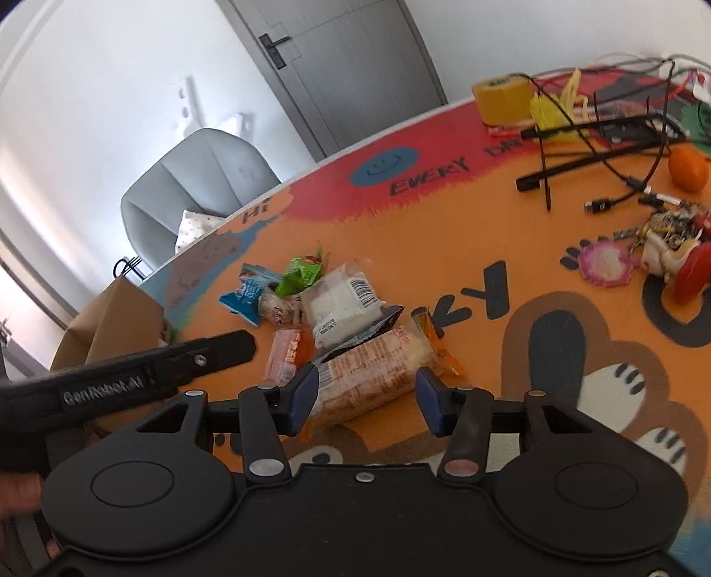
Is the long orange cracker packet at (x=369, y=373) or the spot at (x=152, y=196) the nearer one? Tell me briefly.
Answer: Looks like the long orange cracker packet at (x=369, y=373).
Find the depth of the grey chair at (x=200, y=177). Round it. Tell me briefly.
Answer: Maybe 0.88 m.
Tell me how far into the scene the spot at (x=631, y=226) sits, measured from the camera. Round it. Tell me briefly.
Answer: It's 0.19 m away.
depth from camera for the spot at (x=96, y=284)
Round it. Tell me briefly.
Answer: 2.12 m, roughly.
